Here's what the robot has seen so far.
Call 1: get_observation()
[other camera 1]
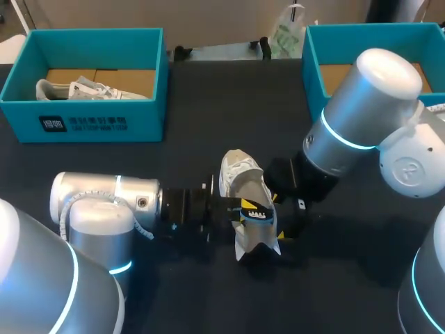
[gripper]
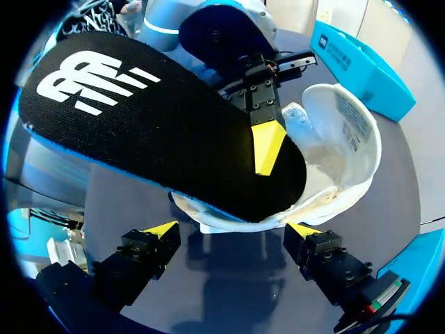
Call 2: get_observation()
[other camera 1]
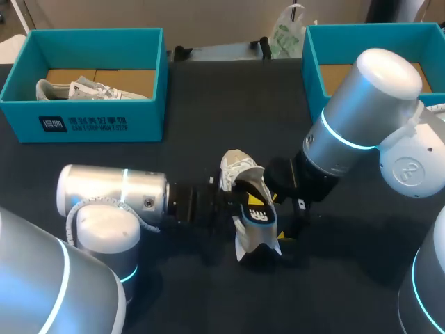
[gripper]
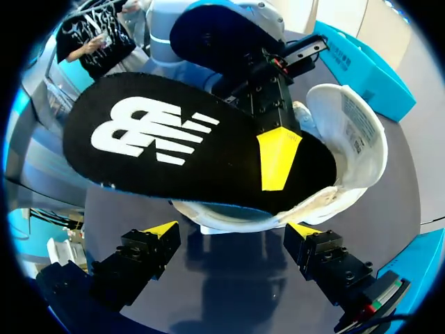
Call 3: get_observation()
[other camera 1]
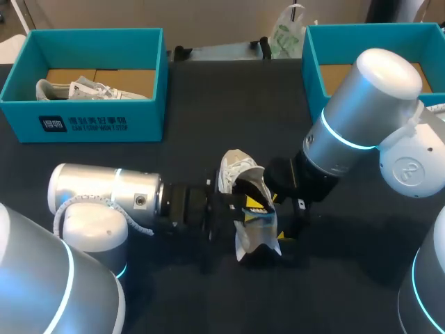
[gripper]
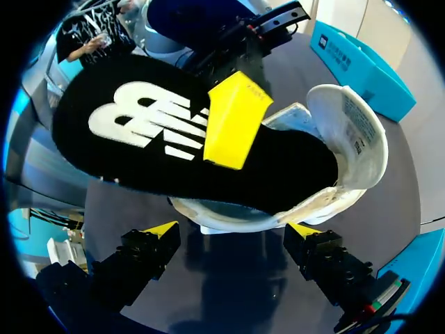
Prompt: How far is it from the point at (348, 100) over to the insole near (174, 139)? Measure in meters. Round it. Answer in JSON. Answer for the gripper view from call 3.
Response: {"estimate_m": 0.10}

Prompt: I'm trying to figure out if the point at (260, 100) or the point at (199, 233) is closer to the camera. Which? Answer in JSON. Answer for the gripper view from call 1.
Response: {"estimate": "point at (260, 100)"}

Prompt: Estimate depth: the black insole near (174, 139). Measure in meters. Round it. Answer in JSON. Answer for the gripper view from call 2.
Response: {"estimate_m": 0.06}

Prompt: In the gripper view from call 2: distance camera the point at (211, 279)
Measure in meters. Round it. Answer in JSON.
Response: {"estimate_m": 0.16}

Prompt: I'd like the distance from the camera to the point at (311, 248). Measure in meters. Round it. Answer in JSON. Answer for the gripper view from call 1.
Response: {"estimate_m": 0.07}

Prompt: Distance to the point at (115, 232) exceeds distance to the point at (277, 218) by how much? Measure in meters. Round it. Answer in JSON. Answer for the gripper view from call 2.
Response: {"estimate_m": 0.08}

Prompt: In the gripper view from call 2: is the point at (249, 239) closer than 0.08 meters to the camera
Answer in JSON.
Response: {"estimate": false}

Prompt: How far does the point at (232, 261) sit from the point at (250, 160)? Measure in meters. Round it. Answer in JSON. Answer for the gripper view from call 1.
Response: {"estimate_m": 0.15}

